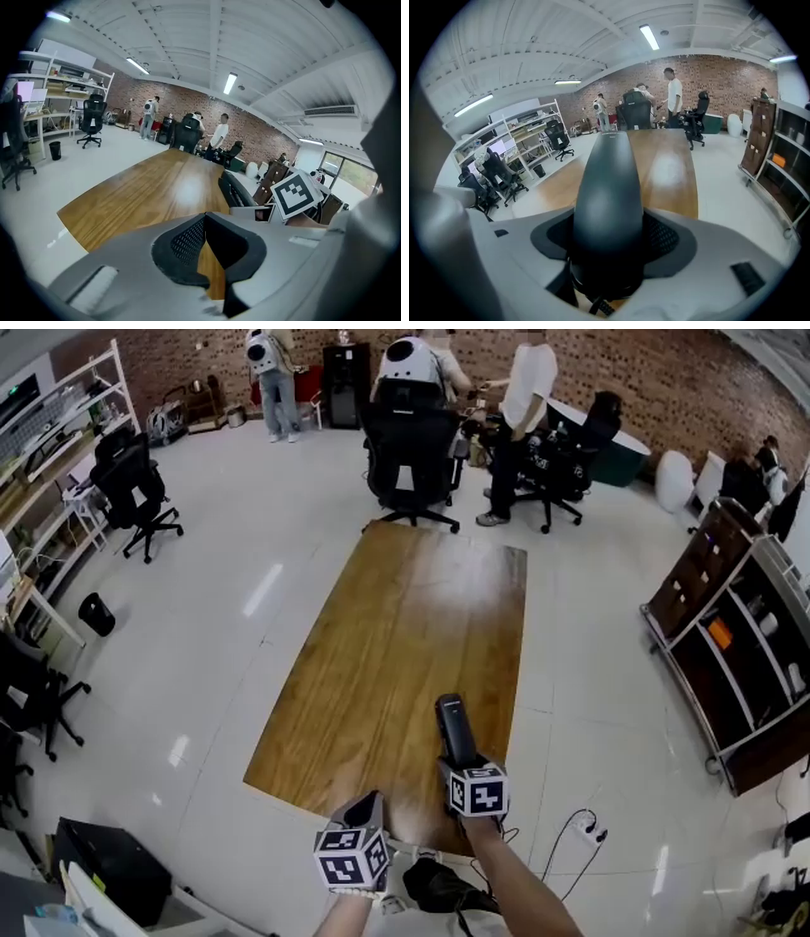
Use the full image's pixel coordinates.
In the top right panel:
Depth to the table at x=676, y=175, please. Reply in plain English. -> Estimated at 0.8 ft.
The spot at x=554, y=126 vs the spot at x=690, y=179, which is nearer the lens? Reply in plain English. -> The nearer one is the spot at x=690, y=179.
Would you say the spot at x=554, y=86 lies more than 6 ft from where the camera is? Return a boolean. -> True
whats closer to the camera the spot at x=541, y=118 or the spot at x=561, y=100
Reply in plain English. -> The spot at x=541, y=118 is nearer.
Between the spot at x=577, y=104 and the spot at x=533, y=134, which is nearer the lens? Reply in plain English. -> I'd say the spot at x=533, y=134.
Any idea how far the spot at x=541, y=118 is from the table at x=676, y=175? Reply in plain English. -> About 12.4 ft, straight-line.
